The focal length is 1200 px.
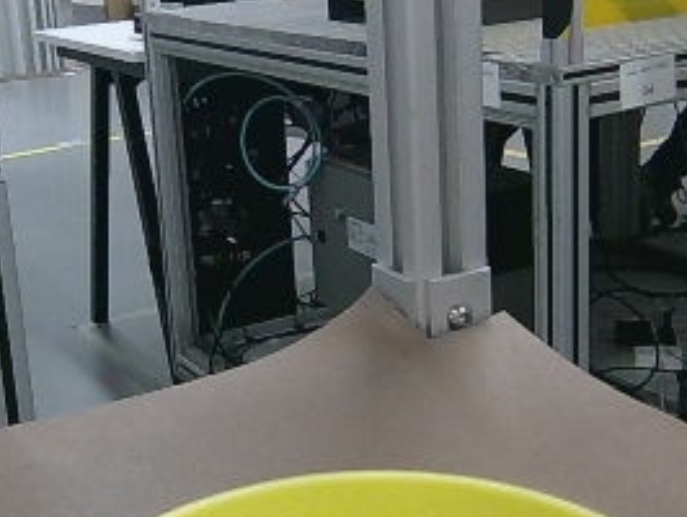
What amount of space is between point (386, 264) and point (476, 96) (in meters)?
0.082

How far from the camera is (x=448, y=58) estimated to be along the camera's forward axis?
494mm

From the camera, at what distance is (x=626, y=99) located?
1.332m

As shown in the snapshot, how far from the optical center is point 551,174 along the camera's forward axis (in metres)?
1.327

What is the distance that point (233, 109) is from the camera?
96.84 inches

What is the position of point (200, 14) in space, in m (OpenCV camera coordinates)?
(-0.261, -0.445, 2.154)

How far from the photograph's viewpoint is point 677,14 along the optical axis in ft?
4.537

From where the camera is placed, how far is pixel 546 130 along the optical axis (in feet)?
4.321

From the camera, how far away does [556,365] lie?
47.7 centimetres

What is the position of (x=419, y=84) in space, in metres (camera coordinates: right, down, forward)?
(0.031, -0.071, 0.487)

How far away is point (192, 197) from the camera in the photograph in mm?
2471

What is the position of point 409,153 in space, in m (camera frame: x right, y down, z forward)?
(0.027, -0.043, 0.495)

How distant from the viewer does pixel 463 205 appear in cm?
51.0
